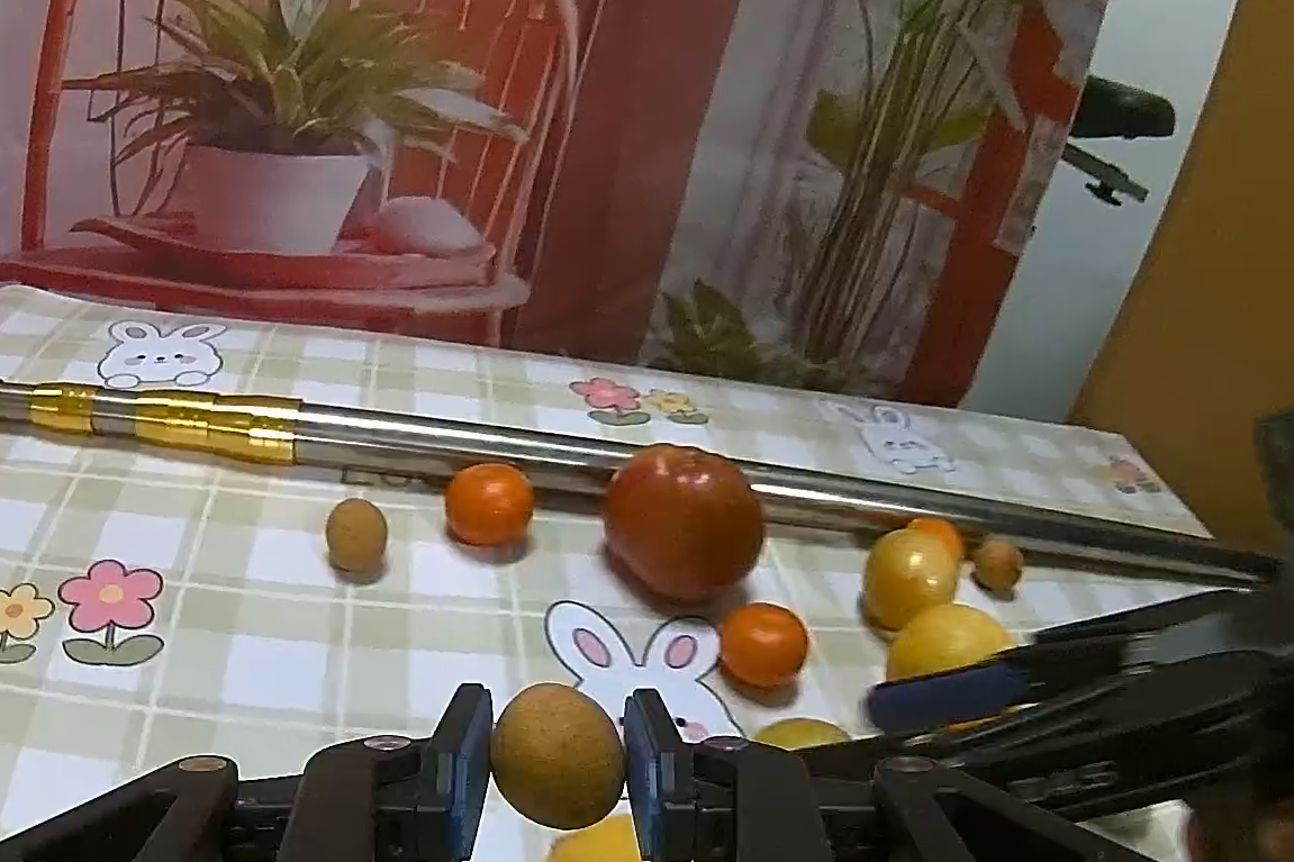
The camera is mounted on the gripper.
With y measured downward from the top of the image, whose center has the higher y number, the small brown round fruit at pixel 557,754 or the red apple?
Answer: the small brown round fruit
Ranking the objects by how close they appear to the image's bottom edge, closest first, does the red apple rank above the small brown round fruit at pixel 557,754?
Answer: no
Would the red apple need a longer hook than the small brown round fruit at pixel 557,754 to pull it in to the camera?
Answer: yes
